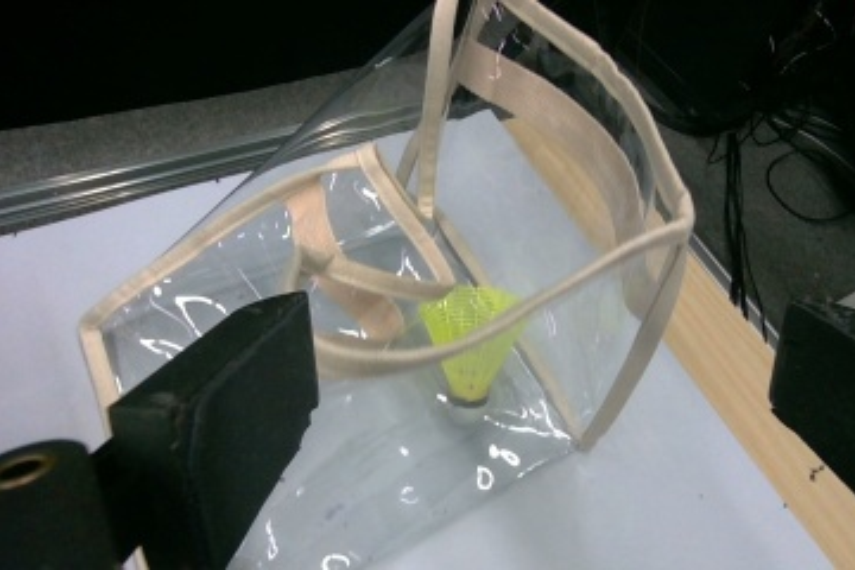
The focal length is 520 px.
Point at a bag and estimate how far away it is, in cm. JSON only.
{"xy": [469, 207], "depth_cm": 42.6}
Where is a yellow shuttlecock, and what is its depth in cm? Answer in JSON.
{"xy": [447, 319], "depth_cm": 30.2}
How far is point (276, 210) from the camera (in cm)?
29.0
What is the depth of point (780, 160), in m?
1.520
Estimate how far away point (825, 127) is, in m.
1.641
